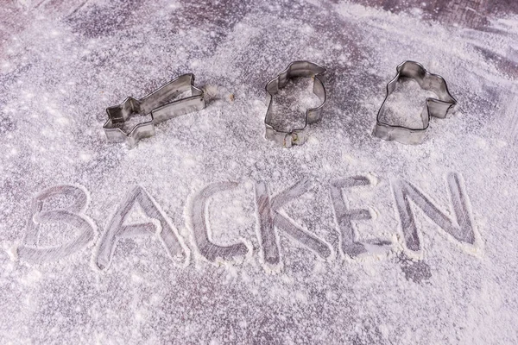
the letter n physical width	5.3 cm
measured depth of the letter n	42.1 cm
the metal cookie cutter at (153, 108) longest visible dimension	7.2 cm
